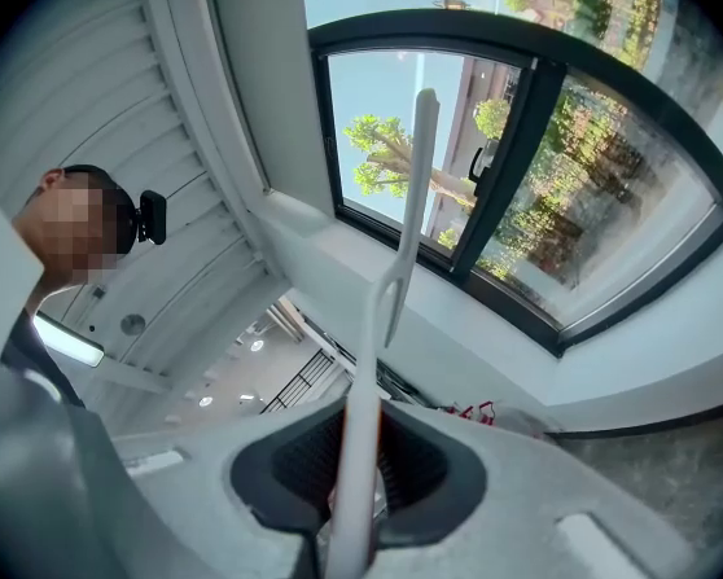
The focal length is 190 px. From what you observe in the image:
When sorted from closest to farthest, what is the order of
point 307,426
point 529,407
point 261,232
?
1. point 307,426
2. point 529,407
3. point 261,232

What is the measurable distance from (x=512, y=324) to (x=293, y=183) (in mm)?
1456

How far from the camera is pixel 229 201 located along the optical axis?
132.8 cm

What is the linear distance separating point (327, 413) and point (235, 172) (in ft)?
5.44

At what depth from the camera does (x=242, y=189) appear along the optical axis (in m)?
1.28

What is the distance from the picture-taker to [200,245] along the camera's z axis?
1.42 metres

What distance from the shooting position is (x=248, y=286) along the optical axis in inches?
83.01

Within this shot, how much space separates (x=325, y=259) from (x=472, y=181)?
0.79 m

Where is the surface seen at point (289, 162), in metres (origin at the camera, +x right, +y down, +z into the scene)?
(-0.420, -0.745, 1.012)

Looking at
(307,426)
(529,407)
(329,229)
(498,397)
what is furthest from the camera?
(329,229)

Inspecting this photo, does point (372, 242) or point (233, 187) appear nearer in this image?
point (372, 242)

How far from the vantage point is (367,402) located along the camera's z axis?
0.304ft

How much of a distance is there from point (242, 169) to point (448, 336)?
1.66 meters

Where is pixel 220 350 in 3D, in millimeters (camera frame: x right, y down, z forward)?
(-1595, 664, 1884)

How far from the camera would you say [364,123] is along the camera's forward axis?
70.5cm

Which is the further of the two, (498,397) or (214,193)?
(214,193)

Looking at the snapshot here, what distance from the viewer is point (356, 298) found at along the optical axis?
116.4 centimetres

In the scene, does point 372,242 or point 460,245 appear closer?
point 460,245

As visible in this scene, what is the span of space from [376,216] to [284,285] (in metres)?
1.59

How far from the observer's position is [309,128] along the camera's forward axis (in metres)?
0.74

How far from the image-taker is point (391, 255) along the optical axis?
38.46 inches

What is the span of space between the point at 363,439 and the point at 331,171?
110.3cm

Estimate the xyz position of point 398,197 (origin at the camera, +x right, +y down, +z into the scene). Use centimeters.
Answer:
(17.5, -44.6, 89.3)
